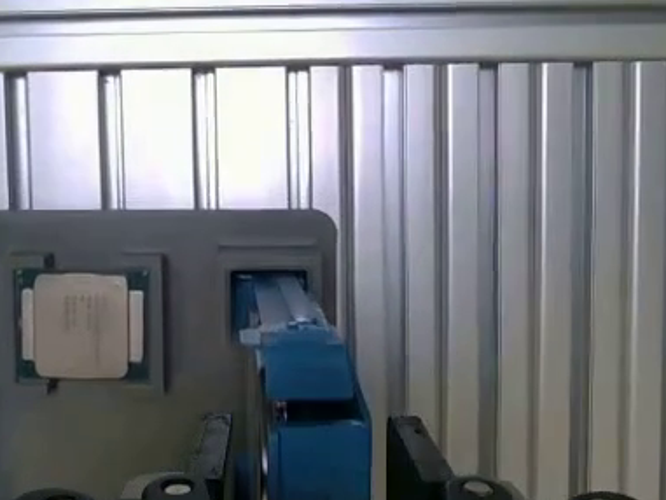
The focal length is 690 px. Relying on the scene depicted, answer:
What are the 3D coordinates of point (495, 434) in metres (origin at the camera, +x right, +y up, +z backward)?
(0.069, -0.079, -0.307)

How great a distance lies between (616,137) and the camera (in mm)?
302

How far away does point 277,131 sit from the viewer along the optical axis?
0.936ft

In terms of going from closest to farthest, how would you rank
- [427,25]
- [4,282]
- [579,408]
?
[4,282]
[427,25]
[579,408]

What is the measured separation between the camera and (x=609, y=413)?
0.311 metres

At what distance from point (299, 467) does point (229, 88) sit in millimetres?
188

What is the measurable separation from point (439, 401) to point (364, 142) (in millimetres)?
115

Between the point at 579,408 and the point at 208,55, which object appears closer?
the point at 208,55

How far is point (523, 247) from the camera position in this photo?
301 millimetres

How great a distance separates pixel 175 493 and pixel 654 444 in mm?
268

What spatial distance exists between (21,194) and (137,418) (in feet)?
0.347

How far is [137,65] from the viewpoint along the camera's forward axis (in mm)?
276

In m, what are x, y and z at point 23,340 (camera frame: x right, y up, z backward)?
(-0.122, -0.036, -0.262)

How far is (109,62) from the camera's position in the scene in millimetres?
274

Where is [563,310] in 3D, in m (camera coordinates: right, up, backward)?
(0.097, -0.025, -0.305)

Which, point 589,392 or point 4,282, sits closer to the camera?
point 4,282

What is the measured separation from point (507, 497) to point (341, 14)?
0.222 m

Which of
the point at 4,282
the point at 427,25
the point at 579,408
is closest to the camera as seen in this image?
the point at 4,282

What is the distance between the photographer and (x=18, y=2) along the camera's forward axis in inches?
10.48

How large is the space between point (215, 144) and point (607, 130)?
0.542 ft

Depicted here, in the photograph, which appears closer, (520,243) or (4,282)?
(4,282)

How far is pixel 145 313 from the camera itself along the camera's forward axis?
0.880 feet

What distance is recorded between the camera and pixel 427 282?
0.298m
